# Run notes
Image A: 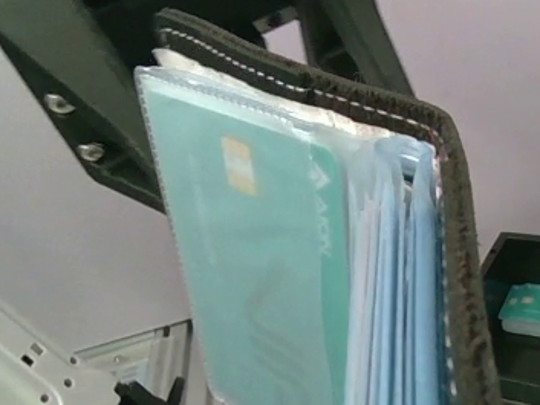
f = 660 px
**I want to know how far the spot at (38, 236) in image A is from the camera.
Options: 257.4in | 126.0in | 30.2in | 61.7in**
30.2in

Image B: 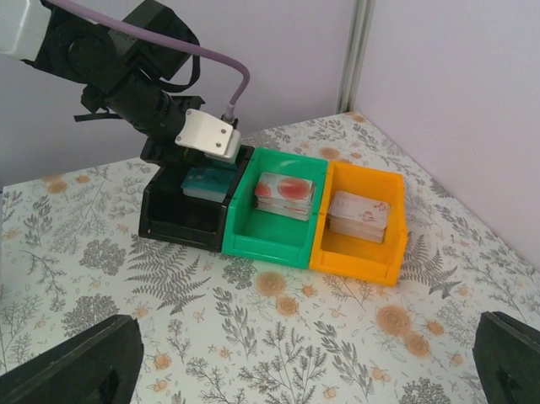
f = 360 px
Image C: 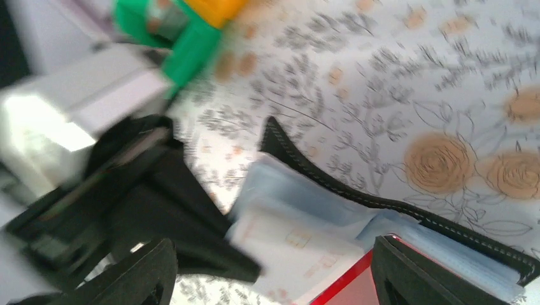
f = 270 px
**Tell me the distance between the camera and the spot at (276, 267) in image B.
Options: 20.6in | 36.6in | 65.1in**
20.6in

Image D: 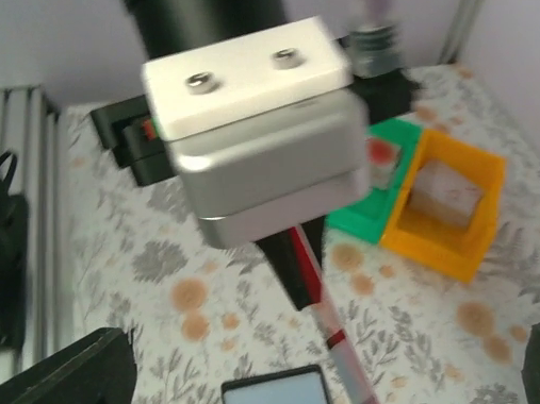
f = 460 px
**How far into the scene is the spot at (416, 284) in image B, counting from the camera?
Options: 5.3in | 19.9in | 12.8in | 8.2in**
19.9in

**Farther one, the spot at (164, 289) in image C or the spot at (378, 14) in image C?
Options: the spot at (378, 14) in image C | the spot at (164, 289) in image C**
the spot at (378, 14) in image C

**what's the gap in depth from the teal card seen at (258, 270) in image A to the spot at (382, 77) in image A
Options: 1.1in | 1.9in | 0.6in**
1.9in

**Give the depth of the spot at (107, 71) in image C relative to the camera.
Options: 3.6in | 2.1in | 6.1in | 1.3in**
3.6in

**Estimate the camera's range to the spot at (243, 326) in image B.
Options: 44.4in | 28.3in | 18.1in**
18.1in

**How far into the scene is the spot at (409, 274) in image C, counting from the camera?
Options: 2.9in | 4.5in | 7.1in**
2.9in

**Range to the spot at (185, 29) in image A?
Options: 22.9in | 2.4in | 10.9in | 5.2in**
5.2in

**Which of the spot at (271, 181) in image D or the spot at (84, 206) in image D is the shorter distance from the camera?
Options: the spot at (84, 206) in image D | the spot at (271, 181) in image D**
the spot at (271, 181) in image D

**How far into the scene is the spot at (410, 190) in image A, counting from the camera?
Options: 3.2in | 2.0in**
3.2in

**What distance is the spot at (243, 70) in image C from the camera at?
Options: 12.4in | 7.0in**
12.4in

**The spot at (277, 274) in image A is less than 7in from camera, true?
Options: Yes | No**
Yes

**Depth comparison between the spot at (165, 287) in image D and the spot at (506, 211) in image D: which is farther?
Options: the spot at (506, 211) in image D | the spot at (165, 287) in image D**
the spot at (506, 211) in image D

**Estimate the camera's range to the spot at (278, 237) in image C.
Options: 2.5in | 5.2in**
5.2in

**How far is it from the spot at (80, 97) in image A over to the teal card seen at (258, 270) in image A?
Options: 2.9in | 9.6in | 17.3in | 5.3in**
2.9in

